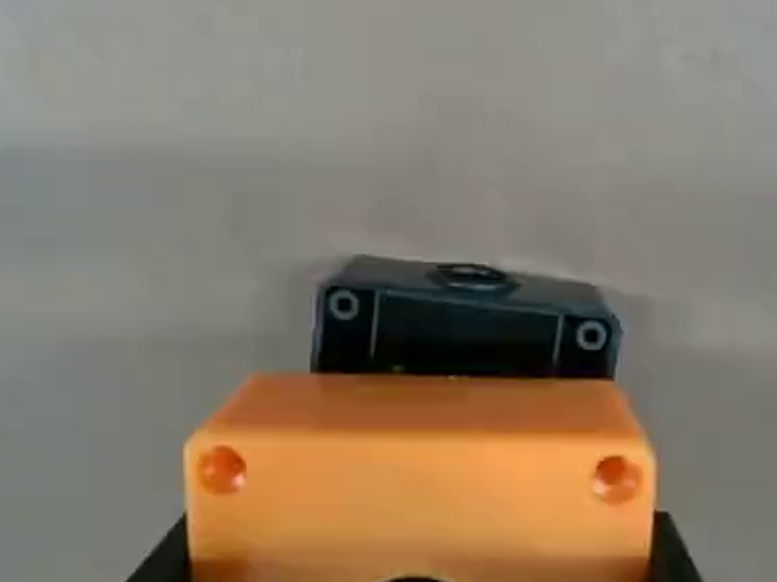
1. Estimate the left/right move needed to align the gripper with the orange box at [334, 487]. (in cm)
left by 1.3
